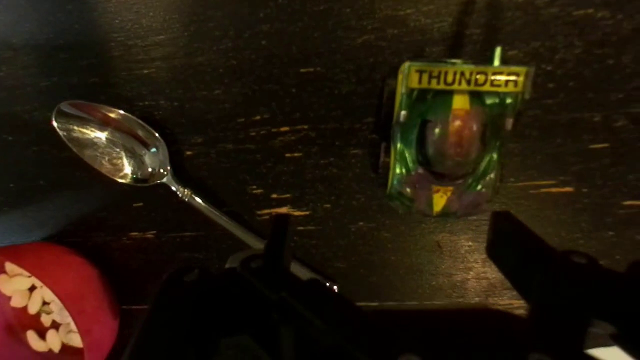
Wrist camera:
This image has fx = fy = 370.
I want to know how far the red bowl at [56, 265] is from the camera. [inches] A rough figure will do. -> 9
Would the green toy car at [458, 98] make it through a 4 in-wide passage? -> yes
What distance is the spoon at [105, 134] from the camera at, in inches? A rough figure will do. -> 8
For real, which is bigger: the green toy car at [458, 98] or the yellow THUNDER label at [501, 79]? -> green toy car
